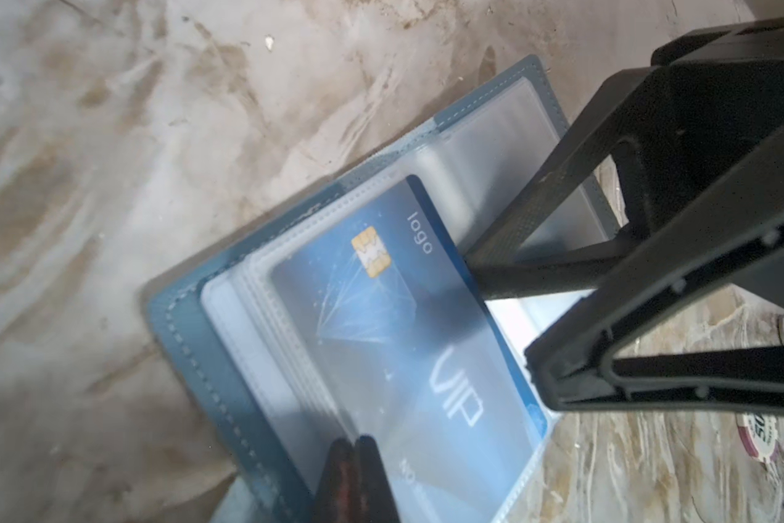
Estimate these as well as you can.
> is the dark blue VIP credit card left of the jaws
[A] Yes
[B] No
B
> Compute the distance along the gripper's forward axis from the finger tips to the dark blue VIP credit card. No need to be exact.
23 millimetres
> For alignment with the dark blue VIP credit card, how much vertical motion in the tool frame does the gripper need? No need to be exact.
Up by 13 millimetres
